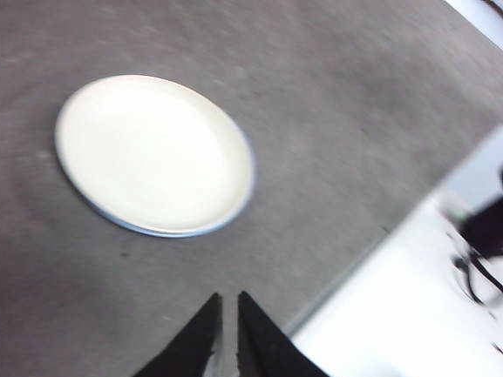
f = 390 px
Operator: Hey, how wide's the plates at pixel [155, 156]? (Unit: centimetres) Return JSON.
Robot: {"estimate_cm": 22.1}
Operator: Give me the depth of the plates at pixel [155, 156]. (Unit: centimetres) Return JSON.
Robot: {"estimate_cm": 44.4}
